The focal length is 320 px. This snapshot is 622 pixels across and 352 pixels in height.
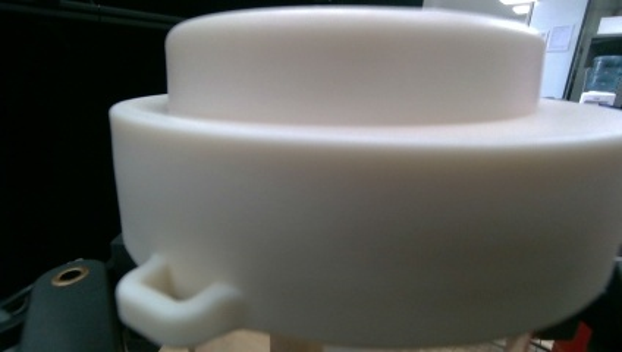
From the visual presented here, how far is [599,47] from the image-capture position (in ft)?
11.195

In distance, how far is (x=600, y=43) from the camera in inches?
134.00

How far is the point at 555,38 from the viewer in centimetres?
358.5
